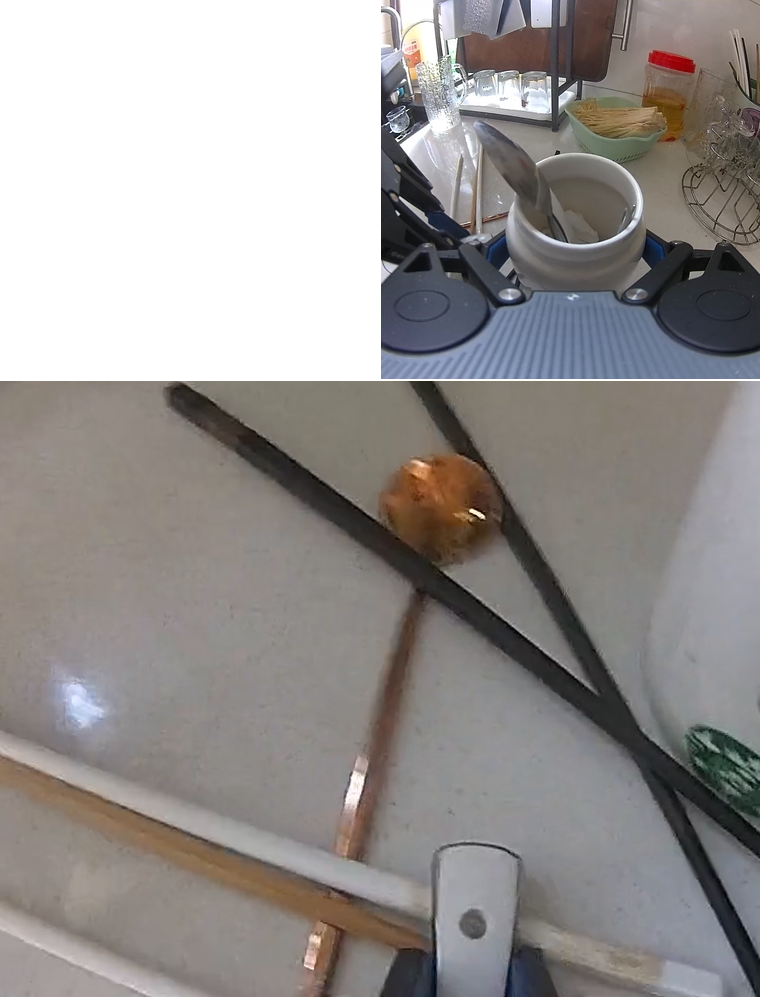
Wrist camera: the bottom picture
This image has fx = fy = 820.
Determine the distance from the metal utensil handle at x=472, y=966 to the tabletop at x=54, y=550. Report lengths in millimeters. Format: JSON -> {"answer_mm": 174}
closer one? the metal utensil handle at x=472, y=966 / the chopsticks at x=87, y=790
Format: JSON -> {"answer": "metal utensil handle"}
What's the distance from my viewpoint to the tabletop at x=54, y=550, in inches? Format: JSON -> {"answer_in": 9.2}
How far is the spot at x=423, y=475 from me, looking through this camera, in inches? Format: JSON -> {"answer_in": 8.6}
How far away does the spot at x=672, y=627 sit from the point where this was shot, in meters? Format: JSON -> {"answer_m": 0.170}
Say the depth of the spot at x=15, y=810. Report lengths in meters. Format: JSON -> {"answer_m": 0.199}
